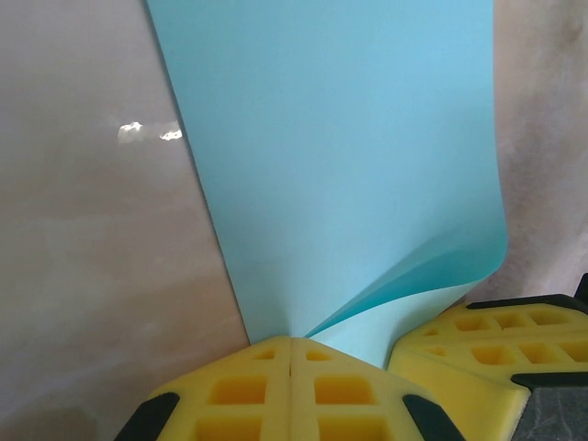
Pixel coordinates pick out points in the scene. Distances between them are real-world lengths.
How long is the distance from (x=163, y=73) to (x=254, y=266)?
0.043 meters

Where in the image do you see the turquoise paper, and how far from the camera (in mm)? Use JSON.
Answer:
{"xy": [341, 166], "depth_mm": 89}

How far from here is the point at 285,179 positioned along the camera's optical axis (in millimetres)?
81

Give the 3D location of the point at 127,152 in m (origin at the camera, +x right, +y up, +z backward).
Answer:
(-0.027, 0.012, -0.061)

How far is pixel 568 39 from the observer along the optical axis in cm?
13.8

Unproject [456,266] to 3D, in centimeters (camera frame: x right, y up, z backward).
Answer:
(6.0, -1.5, -12.8)

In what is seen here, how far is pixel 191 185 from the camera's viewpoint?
6.9 cm

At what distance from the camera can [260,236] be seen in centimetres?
8.1

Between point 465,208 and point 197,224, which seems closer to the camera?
point 197,224

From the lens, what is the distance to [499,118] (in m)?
0.125

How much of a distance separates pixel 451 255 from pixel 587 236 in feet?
0.501

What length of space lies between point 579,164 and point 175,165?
0.202m

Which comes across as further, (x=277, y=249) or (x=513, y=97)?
(x=513, y=97)

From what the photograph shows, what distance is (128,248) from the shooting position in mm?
65

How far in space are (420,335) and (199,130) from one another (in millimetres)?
91

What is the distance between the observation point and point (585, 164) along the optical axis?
0.183 metres

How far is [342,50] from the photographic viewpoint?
80mm

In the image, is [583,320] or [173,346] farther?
[583,320]
